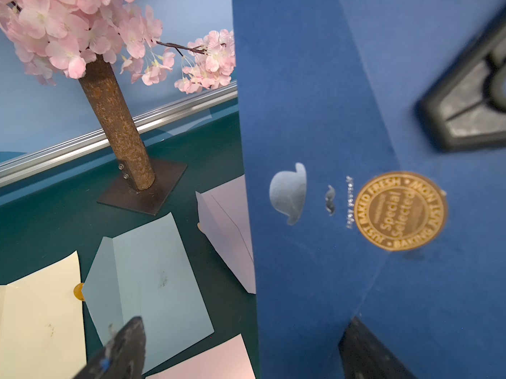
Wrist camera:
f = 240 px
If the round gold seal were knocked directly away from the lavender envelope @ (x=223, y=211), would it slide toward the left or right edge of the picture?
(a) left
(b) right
b

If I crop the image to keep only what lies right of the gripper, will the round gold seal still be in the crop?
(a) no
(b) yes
b

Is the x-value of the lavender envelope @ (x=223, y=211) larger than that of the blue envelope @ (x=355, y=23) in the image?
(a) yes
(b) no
b

